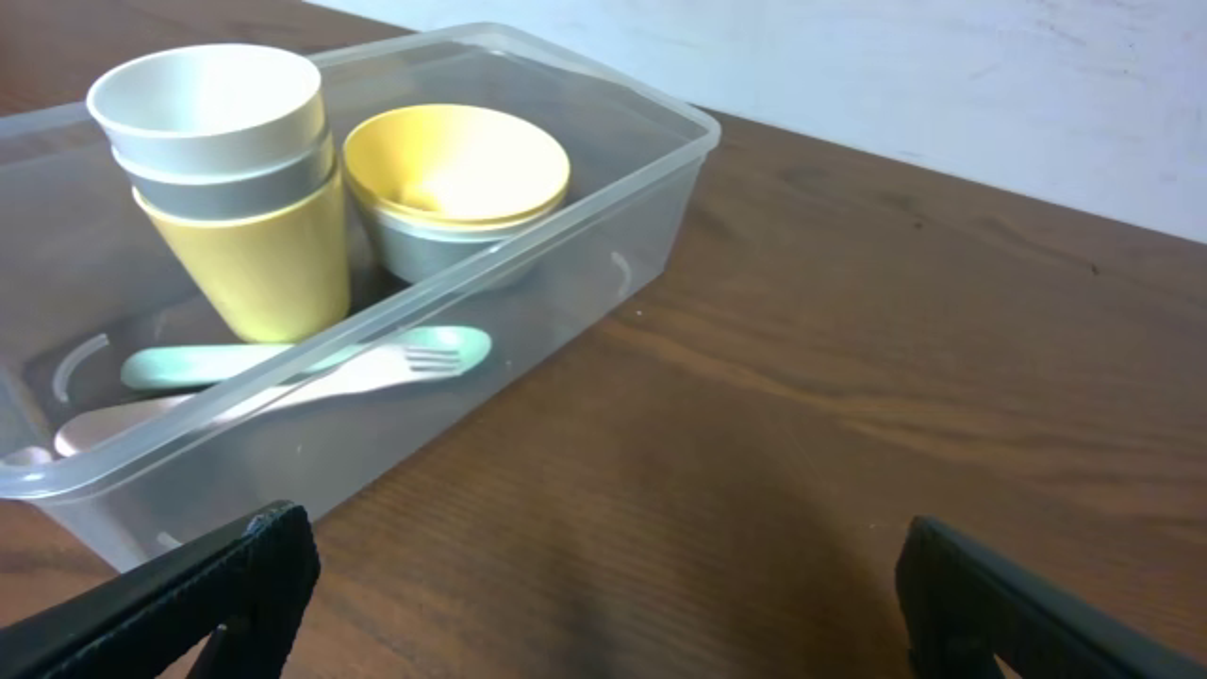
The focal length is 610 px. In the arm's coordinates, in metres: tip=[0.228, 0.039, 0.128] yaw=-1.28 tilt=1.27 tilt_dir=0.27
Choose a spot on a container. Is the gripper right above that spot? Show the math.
Container: pixel (102, 300)
Spot straight below the gripper: below the picture
Error right in the picture ~ -0.227 m
Error up in the picture ~ 0.174 m
Picture right, in the arm's axes = (cos(yaw), sin(yaw)) = (cos(-1.28), sin(-1.28)) = (0.287, -0.958)
Picture up, in the arm's axes = (-sin(yaw), cos(yaw)) = (0.958, 0.287)
Move = error right * picture right + error up * picture up = -0.227 * (0.287, -0.958) + 0.174 * (0.958, 0.287) = (0.102, 0.267) m
New position = tip + move = (0.228, 0.039) + (0.102, 0.267) = (0.330, 0.306) m
Distance to move = sqrt(0.102**2 + 0.267**2) = 0.286 m
Lined up (within 0.02 m)? 0.286 >= 0.02, so no
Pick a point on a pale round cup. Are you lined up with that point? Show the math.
Pale round cup: pixel (208, 110)
Spot straight below the gripper: below the picture
Error right in the picture ~ -0.150 m
Error up in the picture ~ 0.180 m
Picture right, in the arm's axes = (cos(yaw), sin(yaw)) = (cos(-1.28), sin(-1.28)) = (0.287, -0.958)
Picture up, in the arm's axes = (-sin(yaw), cos(yaw)) = (0.958, 0.287)
Move = error right * picture right + error up * picture up = -0.150 * (0.287, -0.958) + 0.180 * (0.958, 0.287) = (0.129, 0.195) m
New position = tip + move = (0.228, 0.039) + (0.129, 0.195) = (0.357, 0.234) m
Distance to move = sqrt(0.129**2 + 0.195**2) = 0.234 m
Lined up (within 0.02 m)? 0.234 >= 0.02, so no
